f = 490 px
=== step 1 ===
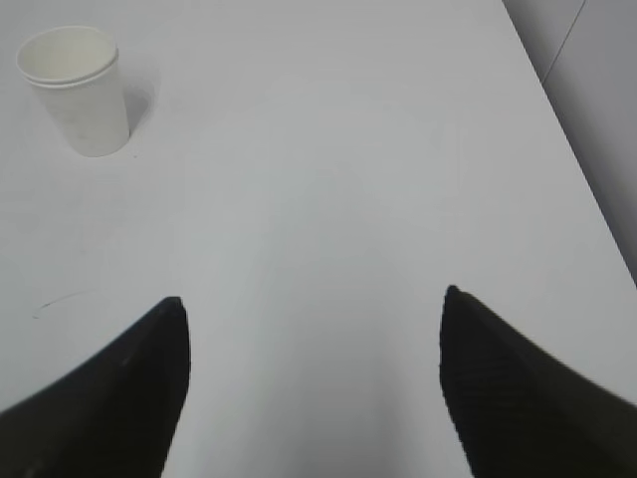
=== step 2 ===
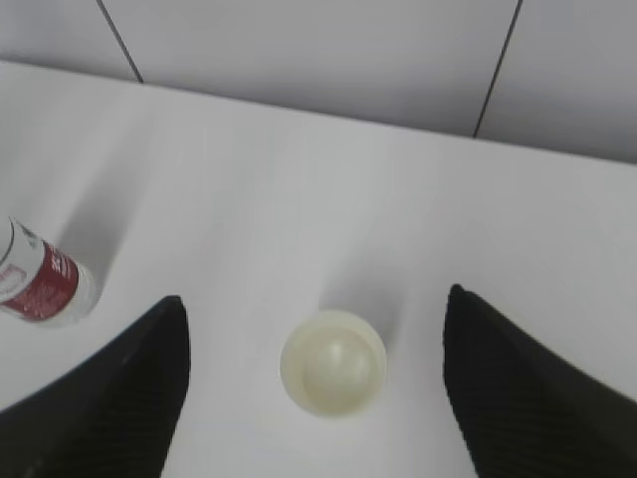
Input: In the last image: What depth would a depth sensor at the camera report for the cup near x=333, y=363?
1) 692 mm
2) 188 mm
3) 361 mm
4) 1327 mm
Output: 3) 361 mm
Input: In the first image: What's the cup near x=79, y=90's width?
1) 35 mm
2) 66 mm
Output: 2) 66 mm
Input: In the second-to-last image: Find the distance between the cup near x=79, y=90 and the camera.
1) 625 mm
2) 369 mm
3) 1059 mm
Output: 2) 369 mm
